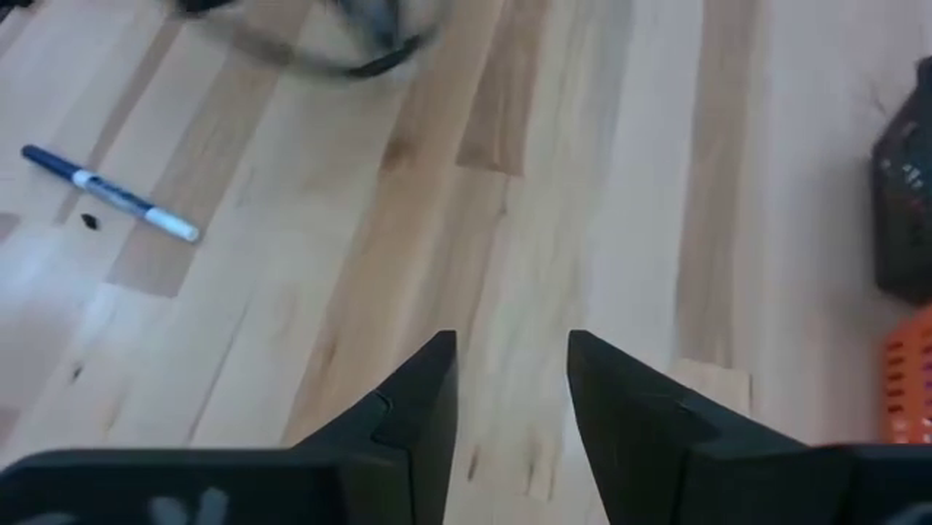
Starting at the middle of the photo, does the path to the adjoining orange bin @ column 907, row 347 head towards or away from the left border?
Away from.
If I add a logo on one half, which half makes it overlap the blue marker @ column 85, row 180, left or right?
Left.
